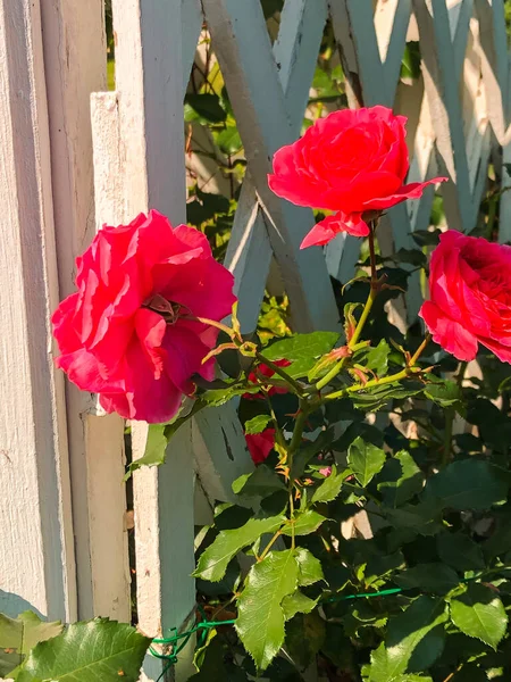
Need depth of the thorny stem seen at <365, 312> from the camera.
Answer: 49.8 centimetres
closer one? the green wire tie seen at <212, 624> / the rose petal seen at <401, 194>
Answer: the rose petal
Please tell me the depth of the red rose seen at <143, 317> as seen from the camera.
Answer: 44.5 centimetres
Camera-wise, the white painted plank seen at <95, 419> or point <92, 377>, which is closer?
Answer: point <92, 377>
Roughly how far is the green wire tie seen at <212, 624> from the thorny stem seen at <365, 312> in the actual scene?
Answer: 20.5 centimetres
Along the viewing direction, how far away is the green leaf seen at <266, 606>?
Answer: 50.5 centimetres
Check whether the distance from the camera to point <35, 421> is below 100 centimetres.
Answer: yes
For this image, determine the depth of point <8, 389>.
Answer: 51.3 centimetres
